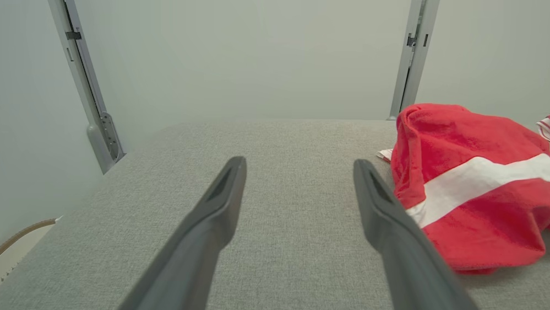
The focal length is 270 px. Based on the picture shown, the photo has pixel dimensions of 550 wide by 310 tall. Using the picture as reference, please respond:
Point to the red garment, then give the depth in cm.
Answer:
(478, 184), 23.4 cm

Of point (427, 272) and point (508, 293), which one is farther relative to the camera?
point (508, 293)

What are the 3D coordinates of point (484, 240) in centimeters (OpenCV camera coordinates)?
(18.5, 7.5, 22.3)

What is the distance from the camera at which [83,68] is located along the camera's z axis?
0.86m

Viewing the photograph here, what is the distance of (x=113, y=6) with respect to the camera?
78.2 centimetres

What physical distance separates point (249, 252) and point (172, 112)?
2.585 feet

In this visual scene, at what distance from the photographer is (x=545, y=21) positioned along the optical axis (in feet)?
2.35

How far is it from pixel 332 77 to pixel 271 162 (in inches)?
22.04

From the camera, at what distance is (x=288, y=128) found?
1.635ft

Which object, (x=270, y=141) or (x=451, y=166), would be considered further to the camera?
(x=270, y=141)

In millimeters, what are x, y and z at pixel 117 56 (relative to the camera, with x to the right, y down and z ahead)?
(-493, -308, 854)

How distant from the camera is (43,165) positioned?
661mm

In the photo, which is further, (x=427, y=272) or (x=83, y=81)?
(x=83, y=81)

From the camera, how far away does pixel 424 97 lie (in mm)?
855

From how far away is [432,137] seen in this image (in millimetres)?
264

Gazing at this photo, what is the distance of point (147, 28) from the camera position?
31.79 inches

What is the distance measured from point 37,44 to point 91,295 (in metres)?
0.69

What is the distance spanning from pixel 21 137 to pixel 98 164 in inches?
10.61
